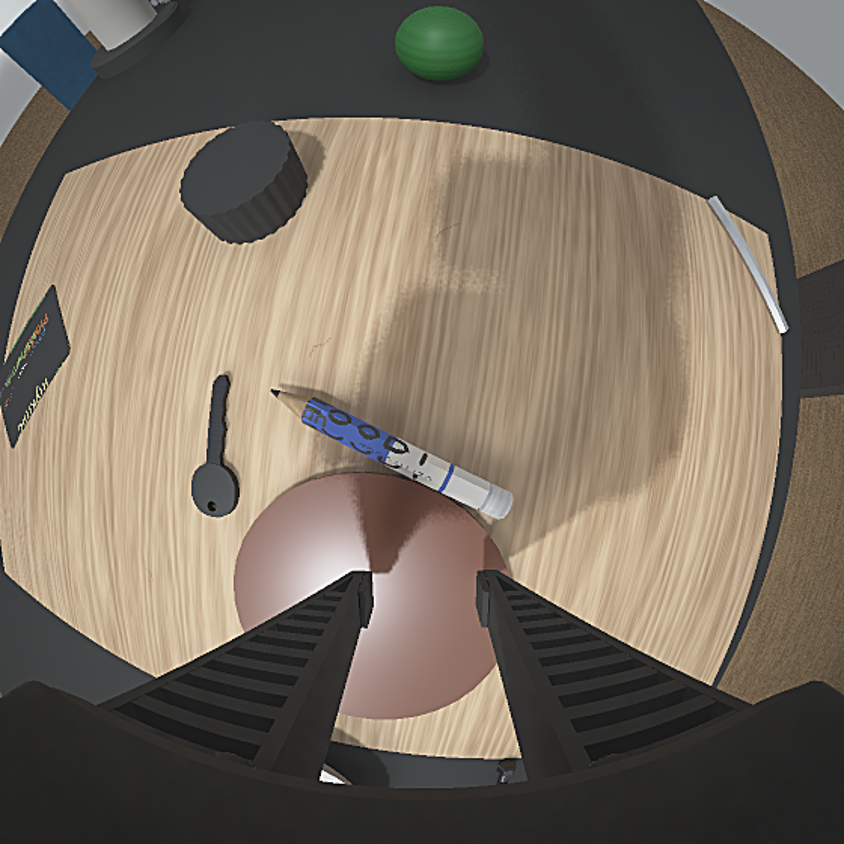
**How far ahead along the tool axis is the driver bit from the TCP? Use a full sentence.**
The fingertips would draw even with the driver bit after a forward move of 1.6 centimetres.

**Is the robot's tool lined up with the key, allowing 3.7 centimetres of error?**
no

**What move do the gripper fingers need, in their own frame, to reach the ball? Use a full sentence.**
My fingers reach the ball once I move 0.6 centimetres to the right, 20.3 centimetres up and 0.7 centimetres back.

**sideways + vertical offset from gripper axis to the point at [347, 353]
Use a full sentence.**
In the plane normal to the approach direction, the tool must move to align with the point at [347, 353] by 2.6 centimetres to the left and 7.3 centimetres up.

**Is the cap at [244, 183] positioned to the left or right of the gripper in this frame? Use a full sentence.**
To bring the tool in line with the cap at [244, 183], nudge it left.

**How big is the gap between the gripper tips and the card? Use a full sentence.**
The card is located 23.3 centimetres from the end effector's fingertips.

